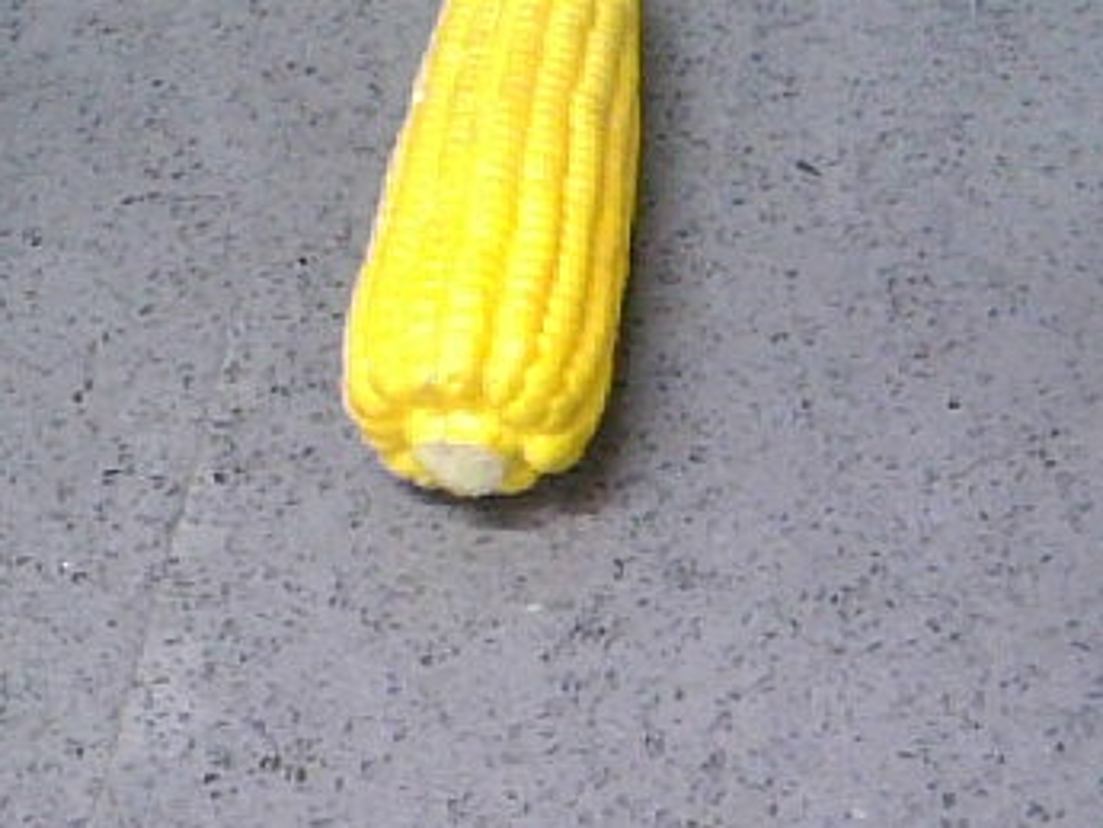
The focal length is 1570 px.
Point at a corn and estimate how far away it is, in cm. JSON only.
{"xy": [484, 324], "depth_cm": 28.5}
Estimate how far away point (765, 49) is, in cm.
39.1
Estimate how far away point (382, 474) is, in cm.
32.2
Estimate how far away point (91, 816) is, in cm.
28.1
